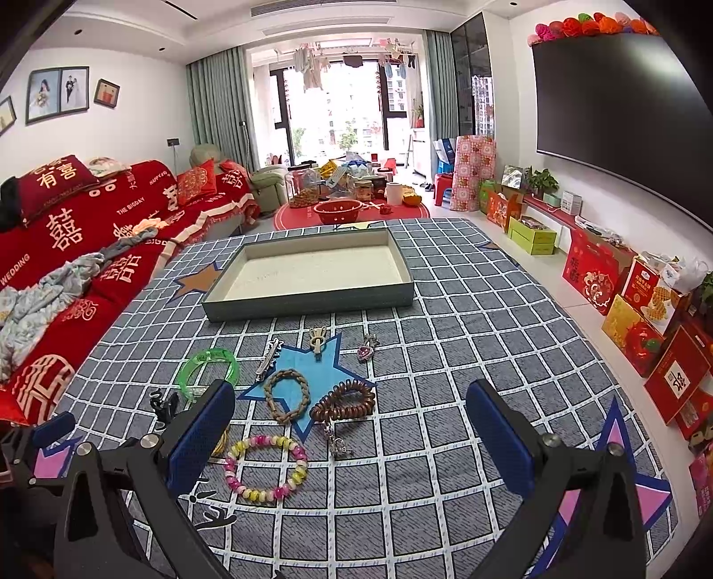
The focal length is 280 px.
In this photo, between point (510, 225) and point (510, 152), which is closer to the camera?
point (510, 225)

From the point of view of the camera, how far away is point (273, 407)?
238 mm

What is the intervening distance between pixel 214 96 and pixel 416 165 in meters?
3.27

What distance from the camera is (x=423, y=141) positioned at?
3588 mm

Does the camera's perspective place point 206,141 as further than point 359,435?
Yes

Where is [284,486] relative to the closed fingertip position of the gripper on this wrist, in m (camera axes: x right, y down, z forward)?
(-0.050, 0.103, 0.043)

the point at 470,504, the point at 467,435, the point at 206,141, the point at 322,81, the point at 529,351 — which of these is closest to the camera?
the point at 470,504

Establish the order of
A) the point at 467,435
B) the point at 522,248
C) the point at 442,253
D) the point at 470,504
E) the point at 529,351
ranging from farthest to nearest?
the point at 522,248, the point at 442,253, the point at 529,351, the point at 467,435, the point at 470,504

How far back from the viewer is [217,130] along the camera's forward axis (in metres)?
2.72

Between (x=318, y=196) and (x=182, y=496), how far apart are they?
1.39m

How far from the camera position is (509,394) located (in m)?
0.23

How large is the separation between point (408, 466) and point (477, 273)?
0.33 meters

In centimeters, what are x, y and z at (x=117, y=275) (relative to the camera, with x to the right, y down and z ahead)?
(-99.4, -12.4, 86.0)

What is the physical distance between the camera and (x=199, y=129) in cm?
265.9

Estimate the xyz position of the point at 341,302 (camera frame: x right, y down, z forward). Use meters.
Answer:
(-0.010, -0.003, 0.350)

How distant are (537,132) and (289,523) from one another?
115.52 inches

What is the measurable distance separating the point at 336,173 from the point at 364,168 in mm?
159

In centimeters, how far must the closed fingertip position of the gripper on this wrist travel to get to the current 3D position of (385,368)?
15.2

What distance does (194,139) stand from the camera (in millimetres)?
2681

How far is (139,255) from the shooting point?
1.00 meters

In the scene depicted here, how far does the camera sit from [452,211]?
2.52m

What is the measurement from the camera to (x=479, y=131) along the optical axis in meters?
2.26

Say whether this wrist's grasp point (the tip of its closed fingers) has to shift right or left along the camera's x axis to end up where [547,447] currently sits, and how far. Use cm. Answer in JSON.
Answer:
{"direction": "right", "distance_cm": 5.6}

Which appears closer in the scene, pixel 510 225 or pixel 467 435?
pixel 467 435

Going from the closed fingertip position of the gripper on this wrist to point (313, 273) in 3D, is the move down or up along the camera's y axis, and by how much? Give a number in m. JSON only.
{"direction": "up", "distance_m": 0.088}

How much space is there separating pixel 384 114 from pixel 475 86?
7.568ft

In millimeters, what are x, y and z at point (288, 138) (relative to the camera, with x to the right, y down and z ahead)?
(-1060, -2924, 4125)
